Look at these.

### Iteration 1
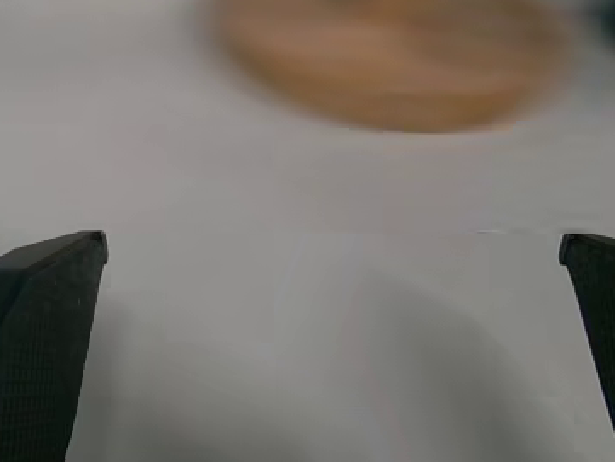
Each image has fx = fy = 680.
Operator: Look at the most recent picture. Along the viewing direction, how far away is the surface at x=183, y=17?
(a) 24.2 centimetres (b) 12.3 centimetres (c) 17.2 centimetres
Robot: a

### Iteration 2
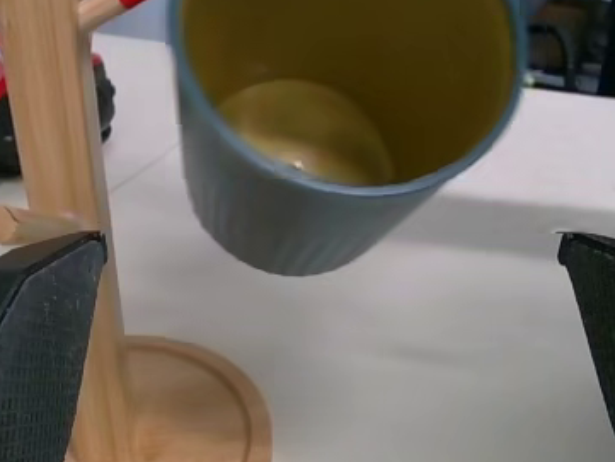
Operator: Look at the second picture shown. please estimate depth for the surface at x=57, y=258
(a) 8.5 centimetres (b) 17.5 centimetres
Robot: a
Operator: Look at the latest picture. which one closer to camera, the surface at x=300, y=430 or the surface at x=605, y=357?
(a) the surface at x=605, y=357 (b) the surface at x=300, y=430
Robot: a
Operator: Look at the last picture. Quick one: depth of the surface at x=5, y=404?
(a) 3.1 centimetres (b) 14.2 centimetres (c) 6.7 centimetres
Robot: c
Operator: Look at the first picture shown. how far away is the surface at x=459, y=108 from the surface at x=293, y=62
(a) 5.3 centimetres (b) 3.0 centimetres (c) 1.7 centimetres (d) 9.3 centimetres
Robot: a
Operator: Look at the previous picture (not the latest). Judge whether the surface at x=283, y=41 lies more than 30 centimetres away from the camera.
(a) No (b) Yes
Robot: a
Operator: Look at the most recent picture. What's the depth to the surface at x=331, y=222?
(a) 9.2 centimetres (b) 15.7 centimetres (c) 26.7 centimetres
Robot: b
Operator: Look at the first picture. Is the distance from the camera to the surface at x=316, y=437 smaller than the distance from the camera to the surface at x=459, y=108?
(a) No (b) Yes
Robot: b
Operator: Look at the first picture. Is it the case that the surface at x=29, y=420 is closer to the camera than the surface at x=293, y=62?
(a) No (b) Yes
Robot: b
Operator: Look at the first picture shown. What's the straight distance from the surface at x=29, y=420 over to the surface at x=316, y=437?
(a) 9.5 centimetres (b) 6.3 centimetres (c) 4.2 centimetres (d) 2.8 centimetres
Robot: b
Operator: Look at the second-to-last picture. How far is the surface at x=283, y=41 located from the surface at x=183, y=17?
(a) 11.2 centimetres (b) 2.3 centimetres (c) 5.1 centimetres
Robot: c
